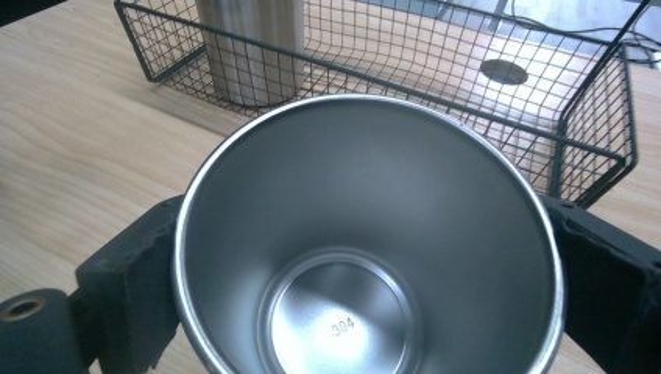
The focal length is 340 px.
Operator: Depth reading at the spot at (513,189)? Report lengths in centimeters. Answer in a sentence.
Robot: Seen from the camera, the spot at (513,189) lies at a depth of 8.1 cm.
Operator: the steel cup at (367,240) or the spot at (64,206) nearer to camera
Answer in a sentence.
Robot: The nearer to the camera, of the steel cup at (367,240) and the spot at (64,206), is the steel cup at (367,240).
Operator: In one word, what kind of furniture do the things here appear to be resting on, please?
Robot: Table
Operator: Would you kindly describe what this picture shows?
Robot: A gripper's dark jaws hold an empty metal cup, seen from above, with a black wire basket and another metal container behind it on a light wood-grain surface.
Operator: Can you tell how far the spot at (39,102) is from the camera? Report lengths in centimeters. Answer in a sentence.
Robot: Along the camera's viewing axis, the spot at (39,102) is 31.4 cm out.
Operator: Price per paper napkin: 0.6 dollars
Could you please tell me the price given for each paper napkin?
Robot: Each paper napkin is priced at 0.6 dollars.
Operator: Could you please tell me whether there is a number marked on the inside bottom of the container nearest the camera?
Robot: Yes, there is.
